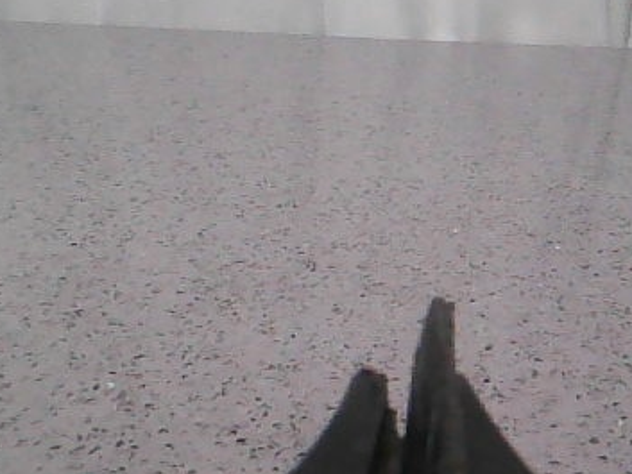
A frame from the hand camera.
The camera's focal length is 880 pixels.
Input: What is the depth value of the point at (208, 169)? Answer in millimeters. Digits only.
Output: 450
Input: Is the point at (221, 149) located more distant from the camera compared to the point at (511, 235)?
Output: yes
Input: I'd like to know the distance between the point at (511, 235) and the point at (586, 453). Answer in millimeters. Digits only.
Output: 150
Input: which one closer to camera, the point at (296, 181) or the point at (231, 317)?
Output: point at (231, 317)
